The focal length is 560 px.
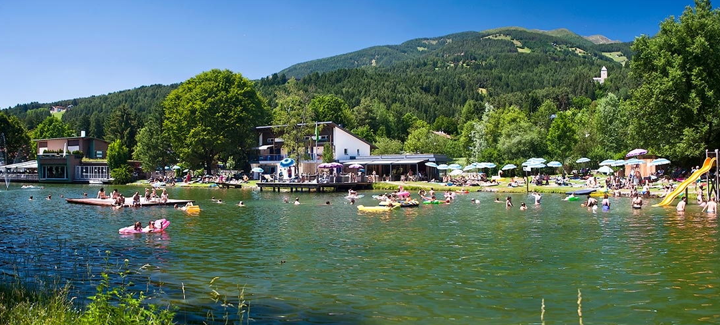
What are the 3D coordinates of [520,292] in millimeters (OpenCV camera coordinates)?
(3541, 2874, 12427)

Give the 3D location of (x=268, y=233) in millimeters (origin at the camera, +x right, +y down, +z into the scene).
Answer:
(-3826, 2984, 23854)

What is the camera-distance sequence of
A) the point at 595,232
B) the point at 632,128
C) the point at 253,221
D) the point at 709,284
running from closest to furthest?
the point at 709,284, the point at 595,232, the point at 253,221, the point at 632,128

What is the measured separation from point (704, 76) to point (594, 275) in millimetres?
37831

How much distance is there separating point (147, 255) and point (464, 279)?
1004 cm

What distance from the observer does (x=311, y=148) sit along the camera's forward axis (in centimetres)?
7688

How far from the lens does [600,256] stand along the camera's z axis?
1699 cm

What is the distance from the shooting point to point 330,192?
57.6 meters

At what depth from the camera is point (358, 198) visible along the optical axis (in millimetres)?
46640

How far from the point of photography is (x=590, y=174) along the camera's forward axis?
6551 cm

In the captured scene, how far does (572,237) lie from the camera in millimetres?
21456

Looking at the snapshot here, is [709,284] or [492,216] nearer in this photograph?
[709,284]

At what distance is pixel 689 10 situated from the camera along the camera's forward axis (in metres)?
46.3

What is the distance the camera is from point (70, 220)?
28.9m

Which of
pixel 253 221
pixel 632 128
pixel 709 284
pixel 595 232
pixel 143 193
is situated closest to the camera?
pixel 709 284

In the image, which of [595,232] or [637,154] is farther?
[637,154]

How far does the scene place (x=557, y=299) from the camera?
463 inches

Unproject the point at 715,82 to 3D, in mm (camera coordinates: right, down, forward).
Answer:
(28538, -6443, 44520)

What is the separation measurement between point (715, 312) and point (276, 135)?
2834 inches

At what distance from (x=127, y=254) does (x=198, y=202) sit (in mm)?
25221

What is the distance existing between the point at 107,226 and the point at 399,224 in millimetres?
13346

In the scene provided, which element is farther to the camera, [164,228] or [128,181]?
[128,181]

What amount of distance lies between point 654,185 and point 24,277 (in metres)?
48.2
